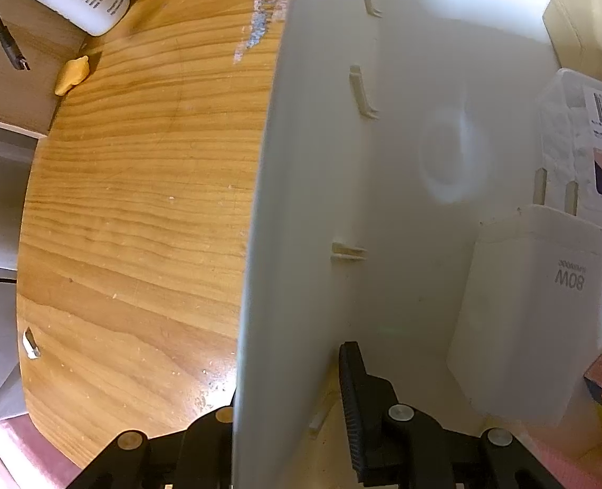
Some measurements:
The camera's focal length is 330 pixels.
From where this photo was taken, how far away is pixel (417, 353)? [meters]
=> 0.127 meters
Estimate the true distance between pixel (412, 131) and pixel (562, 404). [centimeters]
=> 12.2 centimeters
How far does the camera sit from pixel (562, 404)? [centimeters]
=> 6.2 centimeters
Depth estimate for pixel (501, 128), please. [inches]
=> 4.8 inches
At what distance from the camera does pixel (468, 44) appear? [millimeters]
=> 127 millimeters
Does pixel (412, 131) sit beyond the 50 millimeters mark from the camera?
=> yep
